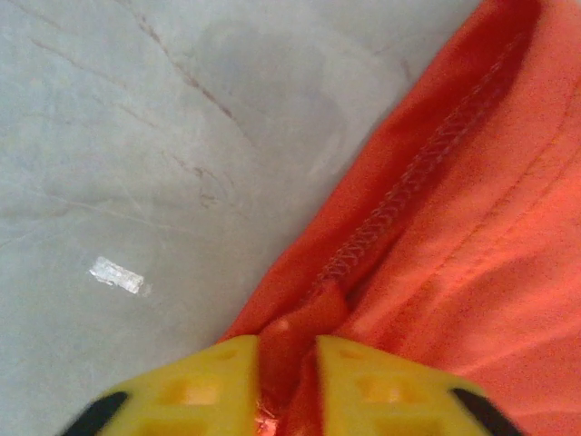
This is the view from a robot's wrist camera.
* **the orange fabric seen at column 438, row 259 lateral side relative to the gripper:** right
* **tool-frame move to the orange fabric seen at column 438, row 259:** right by 3.6 cm; up by 2.6 cm; forward by 0.5 cm
